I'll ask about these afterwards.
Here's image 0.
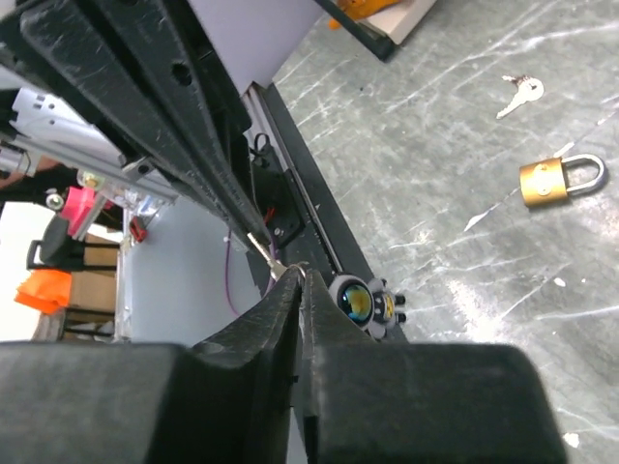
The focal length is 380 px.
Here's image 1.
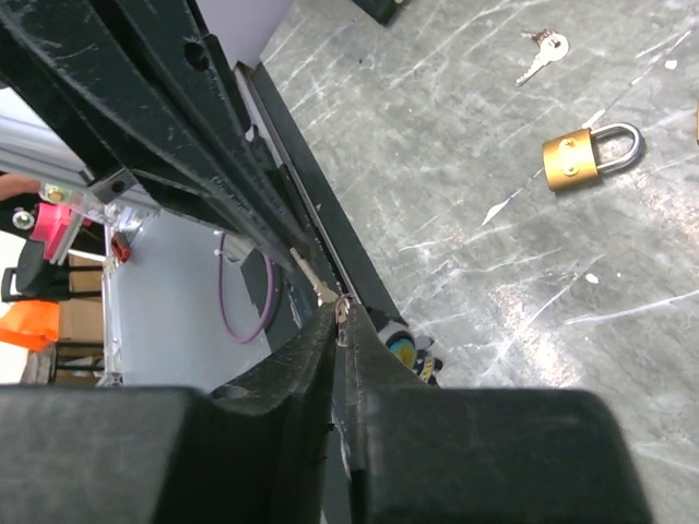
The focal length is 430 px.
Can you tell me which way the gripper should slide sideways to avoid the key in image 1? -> left
